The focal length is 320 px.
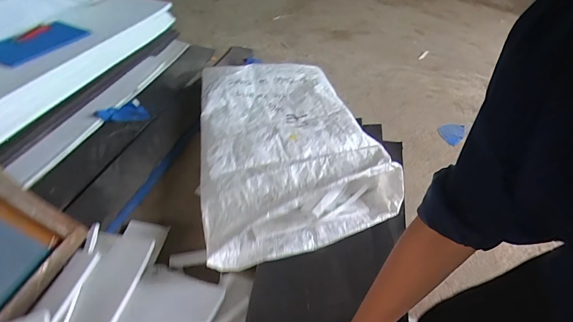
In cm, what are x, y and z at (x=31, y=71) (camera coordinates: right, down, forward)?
(-88.4, -31.0, 111.5)

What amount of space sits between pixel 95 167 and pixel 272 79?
64.3cm

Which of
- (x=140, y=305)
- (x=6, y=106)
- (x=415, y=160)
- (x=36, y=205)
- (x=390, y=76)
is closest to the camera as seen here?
(x=140, y=305)

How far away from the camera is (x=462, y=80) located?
4.909 ft

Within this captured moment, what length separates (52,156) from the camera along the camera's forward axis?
110.5cm

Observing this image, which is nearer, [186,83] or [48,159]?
[48,159]

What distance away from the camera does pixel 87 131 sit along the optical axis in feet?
3.58

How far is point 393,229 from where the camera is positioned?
74.9 cm

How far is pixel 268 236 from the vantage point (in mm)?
737

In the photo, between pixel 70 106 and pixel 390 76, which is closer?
pixel 70 106

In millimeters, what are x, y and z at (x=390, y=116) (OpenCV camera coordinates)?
(415, -179, 1284)

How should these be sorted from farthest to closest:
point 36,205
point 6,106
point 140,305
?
point 6,106 → point 36,205 → point 140,305

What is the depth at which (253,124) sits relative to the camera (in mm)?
949

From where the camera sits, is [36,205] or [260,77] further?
[260,77]

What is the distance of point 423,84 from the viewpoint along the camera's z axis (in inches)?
58.58

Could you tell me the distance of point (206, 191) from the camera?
30.03 inches

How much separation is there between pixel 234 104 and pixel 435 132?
0.75 metres

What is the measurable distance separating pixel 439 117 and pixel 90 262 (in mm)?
1242

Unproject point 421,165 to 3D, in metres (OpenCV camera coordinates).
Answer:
(0.447, 0.016, 1.068)

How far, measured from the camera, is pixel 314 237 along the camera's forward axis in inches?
28.65

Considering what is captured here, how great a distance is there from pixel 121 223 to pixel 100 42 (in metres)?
0.67

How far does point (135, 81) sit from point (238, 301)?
1.04 meters

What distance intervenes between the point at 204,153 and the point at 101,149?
0.43m
